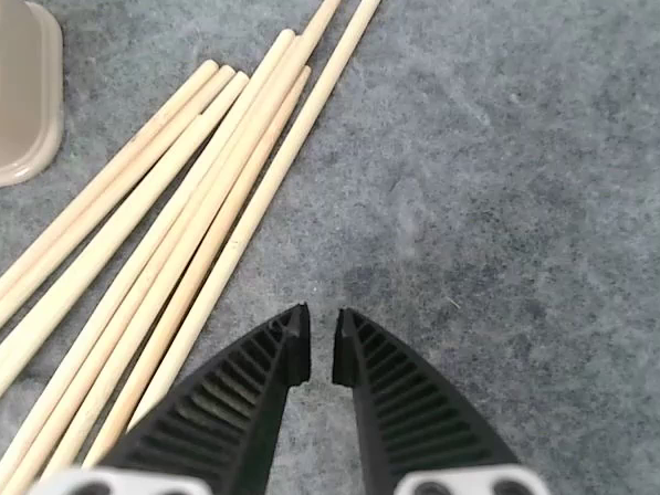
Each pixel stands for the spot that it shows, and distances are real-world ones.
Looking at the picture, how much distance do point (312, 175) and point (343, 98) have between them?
2.7 cm

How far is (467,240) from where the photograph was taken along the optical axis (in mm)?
148

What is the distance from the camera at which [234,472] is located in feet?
0.260

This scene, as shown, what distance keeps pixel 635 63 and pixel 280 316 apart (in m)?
0.130

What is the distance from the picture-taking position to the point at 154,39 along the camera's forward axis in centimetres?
17.7

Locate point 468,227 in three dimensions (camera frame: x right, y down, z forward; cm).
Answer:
(4.1, -0.6, 14.9)

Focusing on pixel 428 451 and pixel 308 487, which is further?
pixel 308 487

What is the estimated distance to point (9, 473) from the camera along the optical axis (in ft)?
0.479

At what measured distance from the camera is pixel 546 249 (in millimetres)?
144

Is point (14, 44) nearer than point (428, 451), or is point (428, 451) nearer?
point (428, 451)

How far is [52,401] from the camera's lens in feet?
0.492

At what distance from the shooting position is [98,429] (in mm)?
150

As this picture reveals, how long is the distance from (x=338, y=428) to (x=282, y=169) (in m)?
0.079

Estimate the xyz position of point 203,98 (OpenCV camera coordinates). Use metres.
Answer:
(-0.042, -0.049, 0.166)

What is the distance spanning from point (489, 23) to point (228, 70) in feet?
0.283

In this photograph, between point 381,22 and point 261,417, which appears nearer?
point 261,417

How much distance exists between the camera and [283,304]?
152mm

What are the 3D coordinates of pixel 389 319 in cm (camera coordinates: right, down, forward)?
(1.7, 2.1, 14.6)

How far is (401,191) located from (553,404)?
7.3 centimetres

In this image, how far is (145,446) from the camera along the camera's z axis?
85mm

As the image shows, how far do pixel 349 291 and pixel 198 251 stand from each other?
4.9 centimetres
